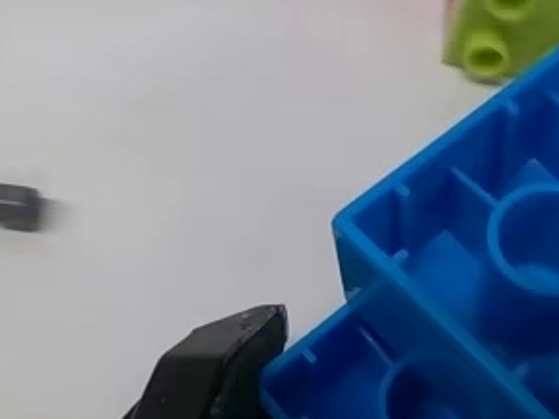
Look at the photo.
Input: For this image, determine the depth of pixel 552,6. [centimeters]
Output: Roughly 14.8 centimeters from the viewpoint.
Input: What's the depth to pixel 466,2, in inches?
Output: It's 5.9 inches away.
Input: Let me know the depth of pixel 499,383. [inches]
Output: Roughly 2.8 inches from the viewpoint.
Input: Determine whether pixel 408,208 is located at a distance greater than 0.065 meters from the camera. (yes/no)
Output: Yes.
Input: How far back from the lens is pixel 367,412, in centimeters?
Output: It's about 8.9 centimeters away.
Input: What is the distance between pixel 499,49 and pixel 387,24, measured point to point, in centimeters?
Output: The distance is about 3.1 centimeters.
